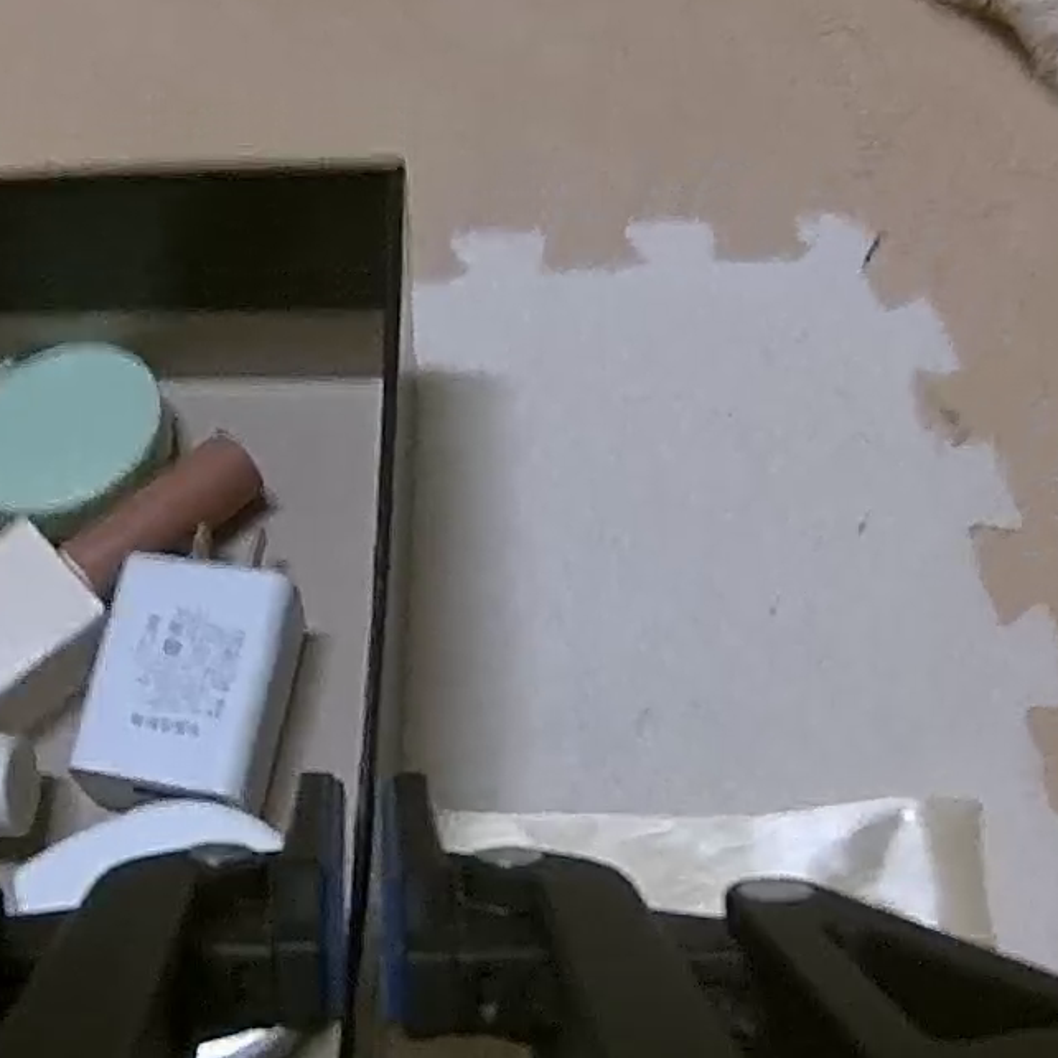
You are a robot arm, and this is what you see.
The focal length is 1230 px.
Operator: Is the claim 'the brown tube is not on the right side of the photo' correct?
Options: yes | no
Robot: yes
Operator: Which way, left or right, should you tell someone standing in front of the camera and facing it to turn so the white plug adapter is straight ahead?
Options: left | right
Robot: right
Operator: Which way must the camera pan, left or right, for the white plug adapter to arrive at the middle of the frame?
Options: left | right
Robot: left
